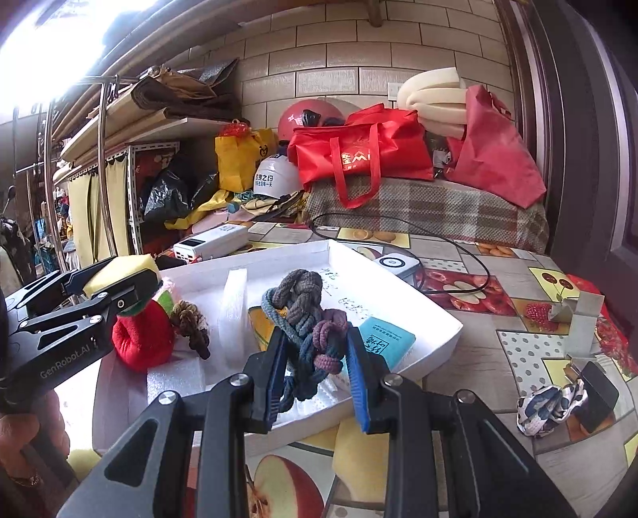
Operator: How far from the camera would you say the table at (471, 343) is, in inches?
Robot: It's roughly 8.7 in from the lens.
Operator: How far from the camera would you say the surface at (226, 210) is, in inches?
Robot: It's roughly 33.1 in from the lens.
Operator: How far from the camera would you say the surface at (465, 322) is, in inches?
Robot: It's roughly 9.9 in from the lens.
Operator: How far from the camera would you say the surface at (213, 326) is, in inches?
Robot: It's roughly 9.6 in from the lens.
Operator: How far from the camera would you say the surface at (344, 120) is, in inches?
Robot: It's roughly 28.4 in from the lens.
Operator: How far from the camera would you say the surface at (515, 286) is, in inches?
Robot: It's roughly 12.3 in from the lens.
